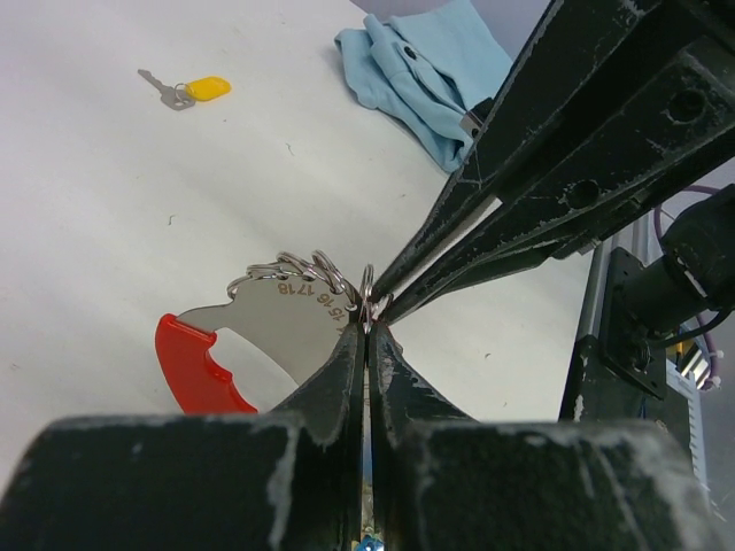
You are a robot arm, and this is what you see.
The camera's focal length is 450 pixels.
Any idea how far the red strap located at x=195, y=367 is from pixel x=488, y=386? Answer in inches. approx. 8.7 in
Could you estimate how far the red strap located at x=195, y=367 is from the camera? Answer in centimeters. approx. 17.6 cm
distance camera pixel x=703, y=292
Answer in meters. approx. 0.384 m
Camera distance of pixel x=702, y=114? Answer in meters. approx. 0.106 m
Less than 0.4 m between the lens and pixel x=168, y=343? yes
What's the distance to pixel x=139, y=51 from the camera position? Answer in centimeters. approx. 38.4 cm
